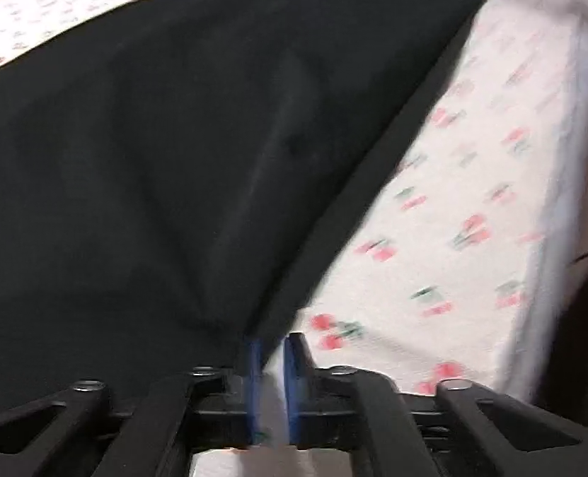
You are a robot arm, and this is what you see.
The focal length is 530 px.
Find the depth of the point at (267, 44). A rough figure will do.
Around 31 cm.
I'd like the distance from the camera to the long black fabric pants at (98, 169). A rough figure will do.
It's roughly 23 cm from the lens.
